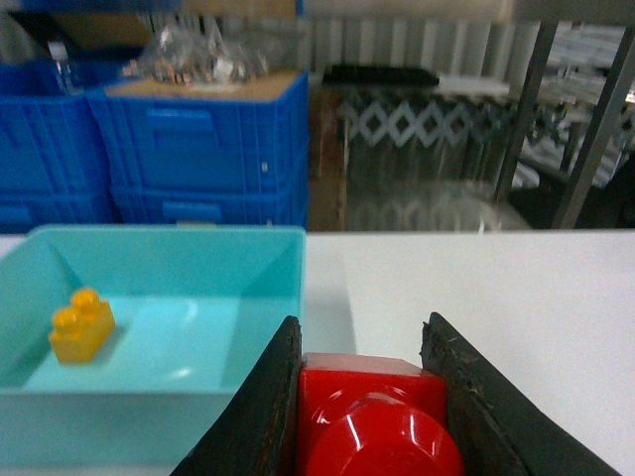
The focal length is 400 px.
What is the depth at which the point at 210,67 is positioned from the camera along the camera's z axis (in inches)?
31.33

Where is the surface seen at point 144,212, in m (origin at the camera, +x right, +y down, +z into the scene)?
(-0.322, -0.063, 0.719)

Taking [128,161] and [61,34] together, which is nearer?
[128,161]

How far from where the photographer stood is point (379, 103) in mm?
1477

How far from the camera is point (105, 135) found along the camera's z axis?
2.150 ft

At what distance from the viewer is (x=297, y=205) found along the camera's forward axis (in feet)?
2.751

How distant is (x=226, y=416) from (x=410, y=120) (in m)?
1.577

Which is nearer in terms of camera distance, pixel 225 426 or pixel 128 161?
pixel 225 426

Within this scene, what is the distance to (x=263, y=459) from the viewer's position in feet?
0.196

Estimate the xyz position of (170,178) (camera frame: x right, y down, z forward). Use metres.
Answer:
(-0.263, -0.119, 0.685)

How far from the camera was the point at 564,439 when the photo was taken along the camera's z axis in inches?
2.42

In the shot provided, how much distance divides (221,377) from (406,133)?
1339 millimetres

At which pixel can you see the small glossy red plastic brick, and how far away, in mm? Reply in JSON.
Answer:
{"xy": [372, 422], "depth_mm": 68}

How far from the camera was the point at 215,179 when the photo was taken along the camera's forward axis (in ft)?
2.231

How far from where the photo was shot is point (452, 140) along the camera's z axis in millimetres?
1560

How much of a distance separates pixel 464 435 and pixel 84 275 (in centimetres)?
52.5

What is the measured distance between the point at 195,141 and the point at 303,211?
359mm

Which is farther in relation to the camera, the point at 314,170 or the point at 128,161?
the point at 314,170
